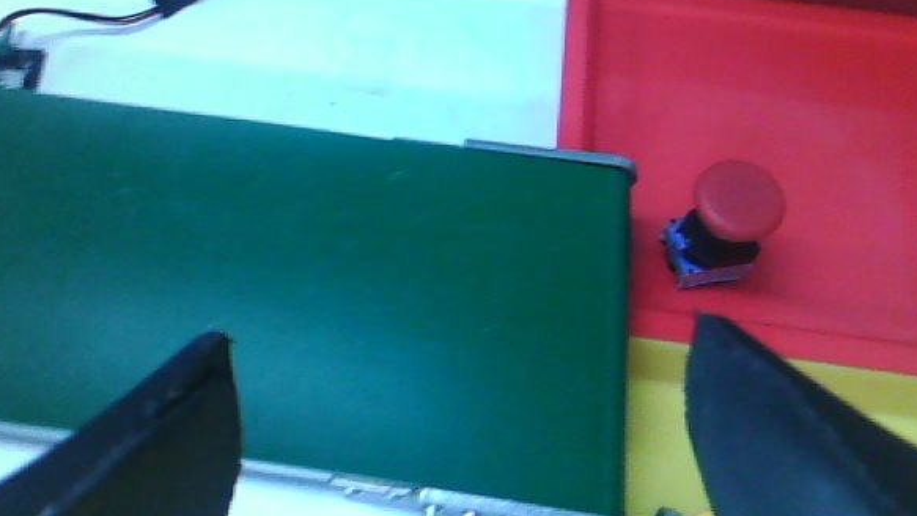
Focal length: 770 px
For the red button seen at (736,197), what's the left/right correction for the gripper? Answer: Right: 4.6 inches.
For the red tray seen at (807,63), what's the left/right correction for the gripper? Answer: Right: 7.9 inches.
How far must the jaws travel forward to reach the level of the red tray seen at (807,63)? Answer: 13.9 inches.
